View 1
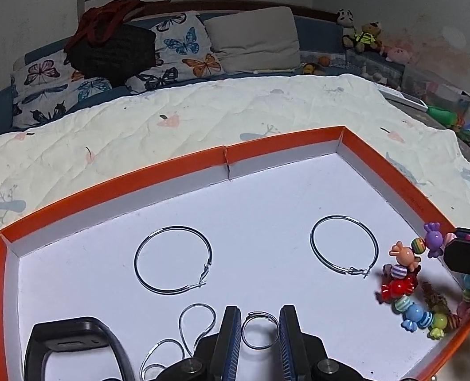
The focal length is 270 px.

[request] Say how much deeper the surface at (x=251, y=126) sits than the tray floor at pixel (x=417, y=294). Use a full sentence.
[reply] Along the optical axis, the surface at (x=251, y=126) is offset behind the tray floor at pixel (x=417, y=294) by 16.5 cm.
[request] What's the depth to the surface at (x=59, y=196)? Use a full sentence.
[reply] The depth of the surface at (x=59, y=196) is 23.1 cm.
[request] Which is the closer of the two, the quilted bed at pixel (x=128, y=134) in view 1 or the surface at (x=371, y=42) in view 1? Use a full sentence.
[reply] Comparing how far the quilted bed at pixel (x=128, y=134) in view 1 and the surface at (x=371, y=42) in view 1 are from the camera, the nearer is the quilted bed at pixel (x=128, y=134) in view 1.
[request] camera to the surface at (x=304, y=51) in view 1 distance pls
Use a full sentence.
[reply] The surface at (x=304, y=51) in view 1 sits 185.2 cm from the camera.
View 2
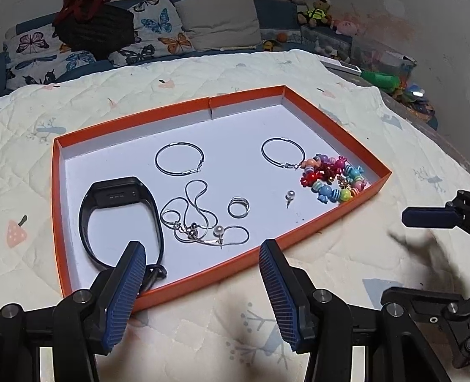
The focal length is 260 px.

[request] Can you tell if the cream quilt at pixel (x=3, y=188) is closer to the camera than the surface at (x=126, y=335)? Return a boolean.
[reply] false
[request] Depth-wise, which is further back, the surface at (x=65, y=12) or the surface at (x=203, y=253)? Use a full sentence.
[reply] Of the surface at (x=65, y=12) and the surface at (x=203, y=253), the one sitting further away is the surface at (x=65, y=12).
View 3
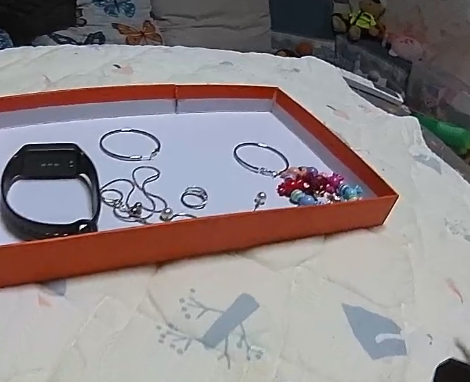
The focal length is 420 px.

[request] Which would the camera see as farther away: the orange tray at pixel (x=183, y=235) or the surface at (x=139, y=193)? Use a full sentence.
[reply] Between the orange tray at pixel (x=183, y=235) and the surface at (x=139, y=193), the one lying at greater depth is the surface at (x=139, y=193).
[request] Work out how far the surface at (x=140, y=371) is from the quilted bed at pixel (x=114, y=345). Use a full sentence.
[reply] From the surface at (x=140, y=371) to the quilted bed at pixel (x=114, y=345) it is 2.2 cm.
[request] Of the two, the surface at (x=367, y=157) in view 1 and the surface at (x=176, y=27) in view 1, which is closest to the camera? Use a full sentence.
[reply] Checking the surface at (x=367, y=157) in view 1 against the surface at (x=176, y=27) in view 1, the one with less depth is the surface at (x=367, y=157) in view 1.
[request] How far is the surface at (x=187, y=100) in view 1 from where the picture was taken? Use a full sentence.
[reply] The camera's distance to the surface at (x=187, y=100) in view 1 comes out to 37.4 cm.
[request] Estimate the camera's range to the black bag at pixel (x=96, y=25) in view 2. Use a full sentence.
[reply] Measured from the camera, the black bag at pixel (x=96, y=25) in view 2 is 130.0 cm away.
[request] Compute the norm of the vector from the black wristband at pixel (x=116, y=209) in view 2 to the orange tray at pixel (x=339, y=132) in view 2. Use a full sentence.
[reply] Measured point to point, the black wristband at pixel (x=116, y=209) in view 2 and the orange tray at pixel (x=339, y=132) in view 2 are 28.4 cm apart.
